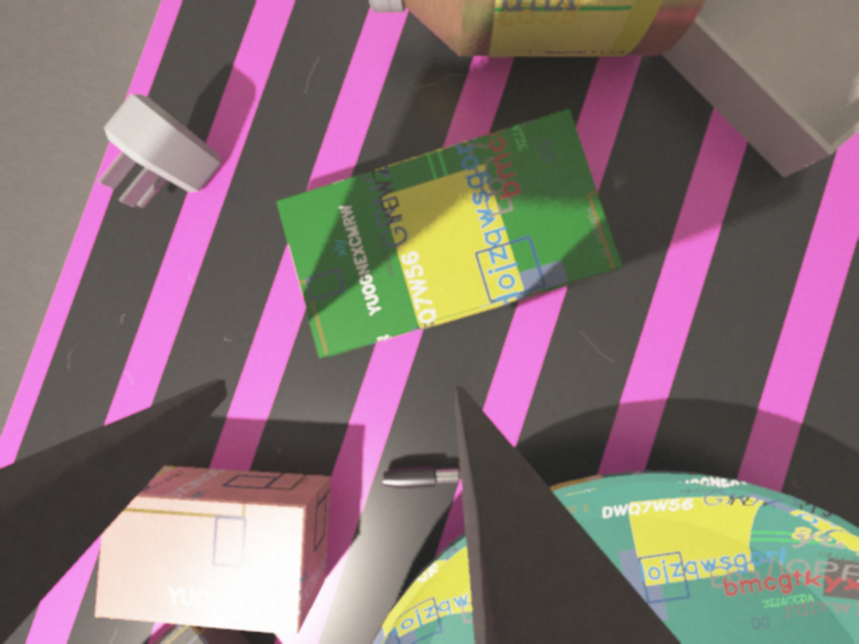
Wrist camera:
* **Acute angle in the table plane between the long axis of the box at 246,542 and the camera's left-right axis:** 2°
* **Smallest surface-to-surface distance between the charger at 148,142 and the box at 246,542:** 11.8 centimeters
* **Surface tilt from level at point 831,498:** 0°
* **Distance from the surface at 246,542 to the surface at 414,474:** 6.9 centimeters
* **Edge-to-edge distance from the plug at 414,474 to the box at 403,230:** 5.7 centimeters
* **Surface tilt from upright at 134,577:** 90°
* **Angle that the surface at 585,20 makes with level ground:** 80°
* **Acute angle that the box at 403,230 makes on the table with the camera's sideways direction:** 16°
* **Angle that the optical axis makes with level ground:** 86°
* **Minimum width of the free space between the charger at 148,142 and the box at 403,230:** 4.2 centimeters
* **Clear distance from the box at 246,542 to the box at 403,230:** 5.6 centimeters
